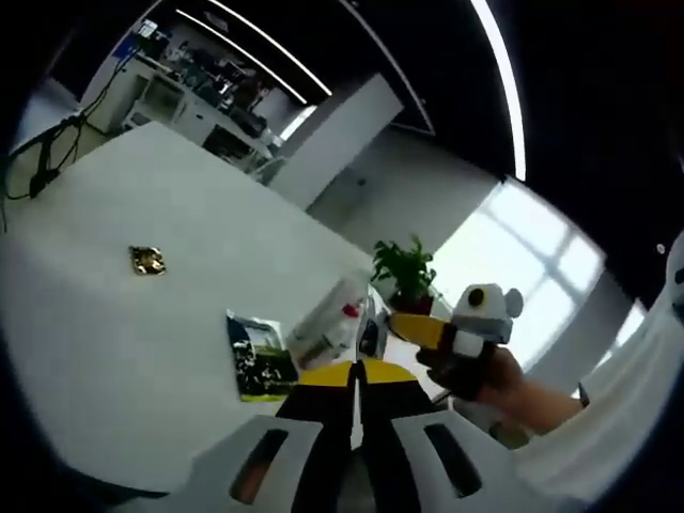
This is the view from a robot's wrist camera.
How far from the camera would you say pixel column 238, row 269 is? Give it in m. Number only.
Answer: 0.455
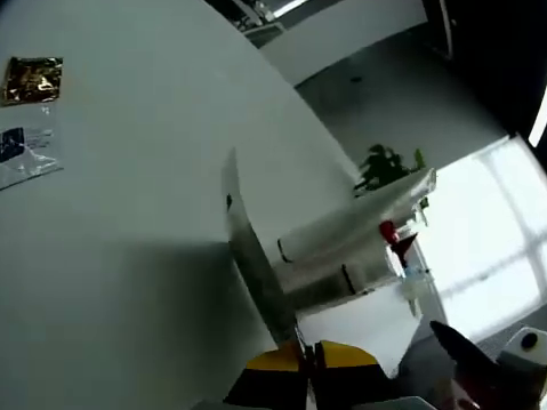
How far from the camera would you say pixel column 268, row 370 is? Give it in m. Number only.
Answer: 0.078
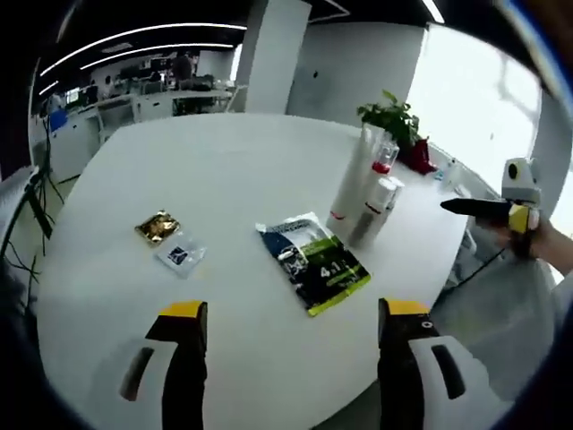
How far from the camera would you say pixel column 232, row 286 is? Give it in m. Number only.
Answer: 0.212
